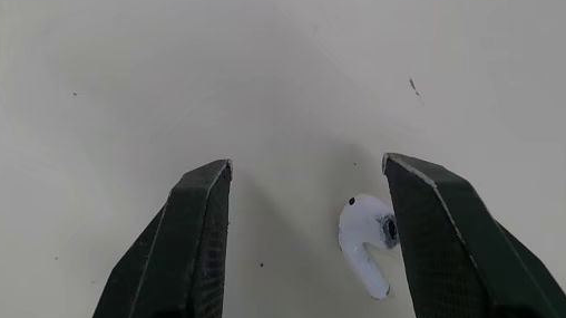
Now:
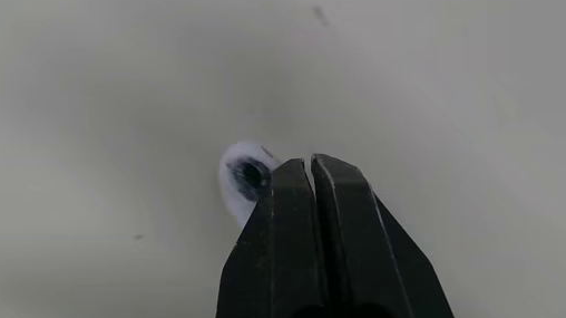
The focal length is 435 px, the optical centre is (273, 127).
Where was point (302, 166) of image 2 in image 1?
on the gripper
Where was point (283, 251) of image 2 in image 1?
on the gripper
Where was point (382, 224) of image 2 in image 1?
on the gripper
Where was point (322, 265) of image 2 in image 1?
on the gripper
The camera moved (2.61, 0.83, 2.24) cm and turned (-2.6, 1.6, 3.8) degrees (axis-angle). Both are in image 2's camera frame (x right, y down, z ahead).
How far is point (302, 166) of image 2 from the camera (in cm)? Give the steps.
Same point in image 1: it moves with the camera, so can't triangulate
Depth by eye ≈ 8.8 cm
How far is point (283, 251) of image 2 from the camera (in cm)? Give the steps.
Same point in image 1: it moves with the camera, so can't triangulate
Depth by eye ≈ 6.3 cm
